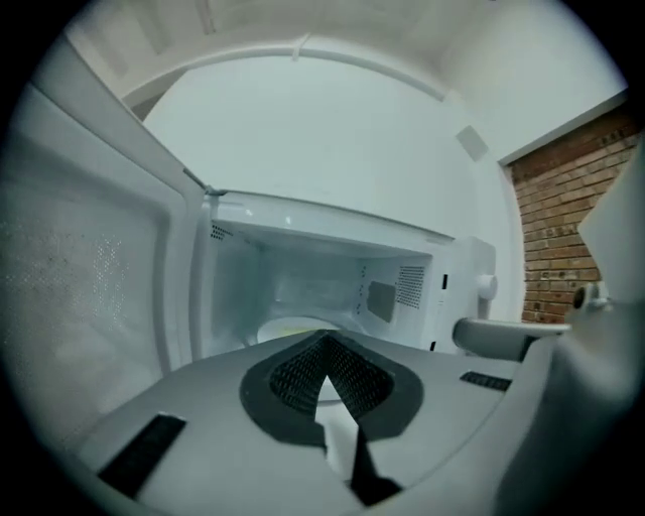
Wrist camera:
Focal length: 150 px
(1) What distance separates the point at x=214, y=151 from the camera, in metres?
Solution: 0.493 m
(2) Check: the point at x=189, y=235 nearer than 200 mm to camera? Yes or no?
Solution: Yes
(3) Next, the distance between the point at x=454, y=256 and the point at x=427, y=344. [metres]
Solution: 0.137 m
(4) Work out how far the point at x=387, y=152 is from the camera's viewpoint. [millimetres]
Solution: 593 mm
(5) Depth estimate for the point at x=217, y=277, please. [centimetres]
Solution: 17.5 cm
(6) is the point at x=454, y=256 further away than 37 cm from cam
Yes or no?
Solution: No
